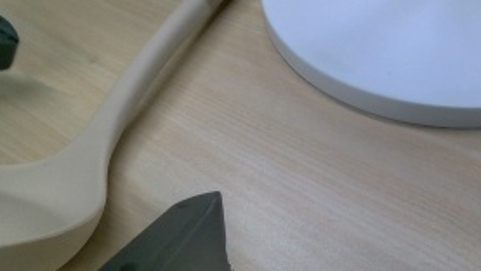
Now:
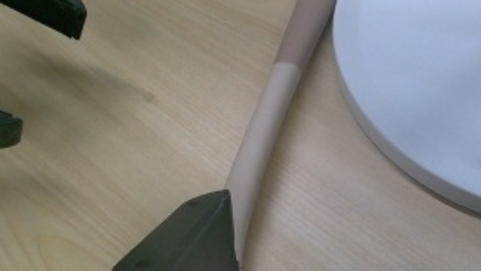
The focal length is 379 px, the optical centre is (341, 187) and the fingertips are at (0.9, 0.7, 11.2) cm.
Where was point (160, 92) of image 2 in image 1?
[104, 55]
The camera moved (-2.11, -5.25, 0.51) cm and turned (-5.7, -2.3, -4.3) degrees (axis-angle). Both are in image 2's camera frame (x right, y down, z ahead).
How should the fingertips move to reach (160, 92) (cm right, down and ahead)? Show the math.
Same point in image 1: (104, 55)
Lens distortion: small
With the camera's turn undone = (104, 55) rotated by (5.7, 2.3, 4.3) degrees = (127, -3)
Parallax in y = -3 - 92 = -95 px
Pixels from centre = -3 - 187 = -190 px
Depth = (focal length * move down - pixels from centre * move ahead) / parallax = (379 * (-5.25) - (-190) * 0.51) / (-95) = (-1989.75 - (-96.9)) / (-95) = -1892.85 / (-95) = 19.9 cm
Right of the camera = (x - centre x) * depth / focal length = (160 - 341) * 19.9 / 379 = -9.5 cm
Down from the camera = (y - centre y) * depth / focal length = (92 - 187) * 19.9 / 379 = -5.0 cm
Offset = (right, down, depth) - fingertips = (-9.5, -5.0, 19.9) - (0.9, 0.7, 11.2) = (-10.4, -5.7, 8.7) cm
If I closed now, would that point be between the fingertips? no
